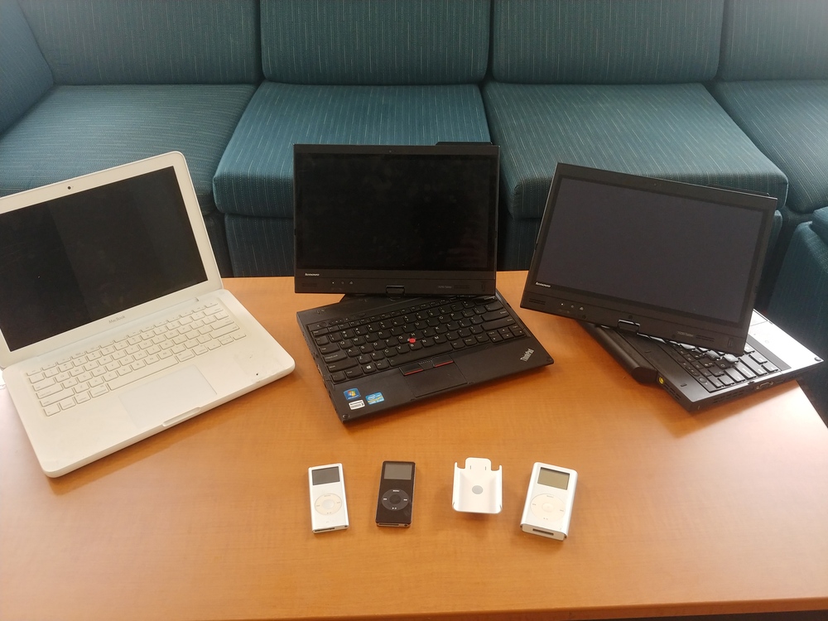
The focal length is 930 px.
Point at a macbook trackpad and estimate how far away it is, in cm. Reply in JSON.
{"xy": [168, 397], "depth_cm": 115.3}
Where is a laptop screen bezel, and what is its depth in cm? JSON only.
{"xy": [633, 307], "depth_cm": 121.4}
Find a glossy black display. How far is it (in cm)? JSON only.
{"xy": [650, 256], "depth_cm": 119.7}
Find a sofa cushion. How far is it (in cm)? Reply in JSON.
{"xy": [613, 144], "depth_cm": 181.9}
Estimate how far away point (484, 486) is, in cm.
105.5
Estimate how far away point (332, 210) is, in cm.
124.5
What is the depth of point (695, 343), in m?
1.186
